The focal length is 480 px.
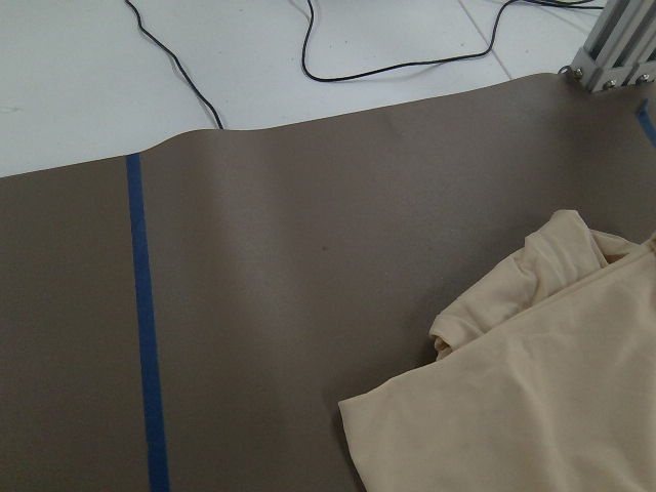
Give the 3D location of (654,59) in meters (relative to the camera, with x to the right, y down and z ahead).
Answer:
(0.262, -0.152, 0.381)

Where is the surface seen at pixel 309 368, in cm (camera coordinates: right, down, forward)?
(-1.1, 7.0, 28.0)

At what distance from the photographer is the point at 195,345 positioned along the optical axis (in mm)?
286

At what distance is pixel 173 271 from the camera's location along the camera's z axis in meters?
0.31

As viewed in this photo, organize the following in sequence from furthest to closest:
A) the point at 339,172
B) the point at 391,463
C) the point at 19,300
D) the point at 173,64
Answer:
1. the point at 173,64
2. the point at 339,172
3. the point at 19,300
4. the point at 391,463

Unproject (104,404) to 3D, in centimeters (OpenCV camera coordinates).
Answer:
(-12.6, 8.8, 26.8)

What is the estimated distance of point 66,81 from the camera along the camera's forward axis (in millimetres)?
549

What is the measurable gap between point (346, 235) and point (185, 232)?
0.11m

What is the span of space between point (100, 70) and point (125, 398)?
0.44 m

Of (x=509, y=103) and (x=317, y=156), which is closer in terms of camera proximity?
(x=317, y=156)

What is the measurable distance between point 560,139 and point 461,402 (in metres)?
0.23

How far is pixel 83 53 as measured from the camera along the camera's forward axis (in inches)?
22.56

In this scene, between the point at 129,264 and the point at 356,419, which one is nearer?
the point at 356,419

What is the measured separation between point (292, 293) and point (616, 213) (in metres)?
0.24

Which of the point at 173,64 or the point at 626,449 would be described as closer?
the point at 626,449

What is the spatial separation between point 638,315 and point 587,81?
201mm

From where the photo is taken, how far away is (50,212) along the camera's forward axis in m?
0.33

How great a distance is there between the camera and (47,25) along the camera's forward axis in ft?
1.96

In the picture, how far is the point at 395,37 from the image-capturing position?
0.60m

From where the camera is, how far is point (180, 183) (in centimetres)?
34.5

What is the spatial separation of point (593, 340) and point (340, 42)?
1.505 ft

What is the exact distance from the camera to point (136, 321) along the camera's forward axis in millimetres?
293

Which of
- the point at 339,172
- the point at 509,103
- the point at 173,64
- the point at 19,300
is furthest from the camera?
the point at 173,64
